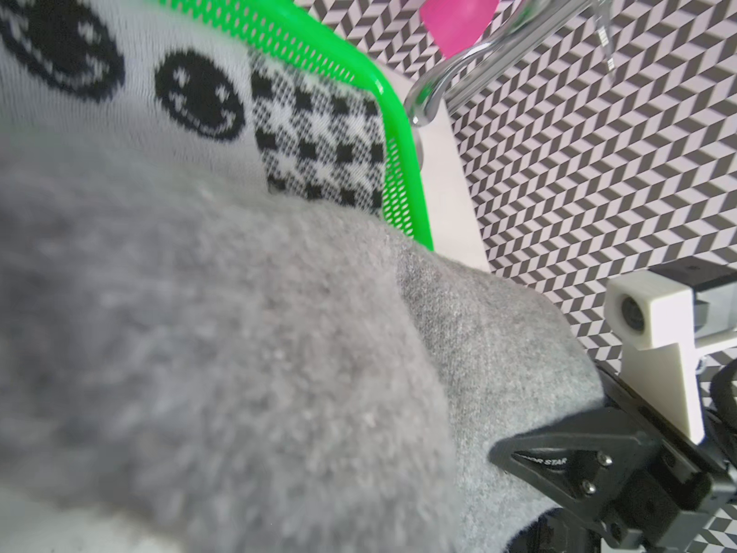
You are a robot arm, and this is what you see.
I want to know how far the basket located at (x=399, y=143) is from pixel (x=534, y=221).
Answer: 0.407 metres
Report the depth value at the basket located at (x=399, y=143).
Answer: 0.386 metres
how far away is pixel (x=418, y=89) from the camera in this shot
Answer: 0.449 metres
Compute the norm of the vector from pixel (x=418, y=89) to pixel (x=666, y=498).
Answer: 0.465 metres
what is distance of pixel (x=534, y=221) to the camera
Answer: 0.653 metres
